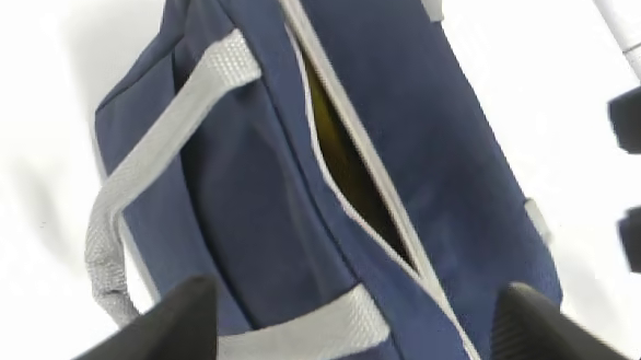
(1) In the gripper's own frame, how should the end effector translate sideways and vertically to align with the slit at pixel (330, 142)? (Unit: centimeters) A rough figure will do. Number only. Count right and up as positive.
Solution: (-1, 2)
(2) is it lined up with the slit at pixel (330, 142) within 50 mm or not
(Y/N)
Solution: Y
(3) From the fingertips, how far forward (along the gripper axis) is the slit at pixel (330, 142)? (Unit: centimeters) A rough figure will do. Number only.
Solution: 8
